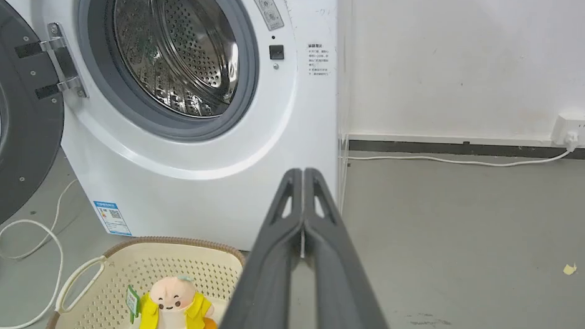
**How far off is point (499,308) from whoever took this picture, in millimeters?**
Around 579 millimeters.

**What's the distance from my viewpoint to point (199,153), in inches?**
Around 23.8 inches.

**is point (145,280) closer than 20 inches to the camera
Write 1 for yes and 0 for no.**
0

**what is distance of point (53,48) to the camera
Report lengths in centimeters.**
Around 53.0 centimeters.

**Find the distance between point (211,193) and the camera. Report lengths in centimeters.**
Around 63.1 centimeters.

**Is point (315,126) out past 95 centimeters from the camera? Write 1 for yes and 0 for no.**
0

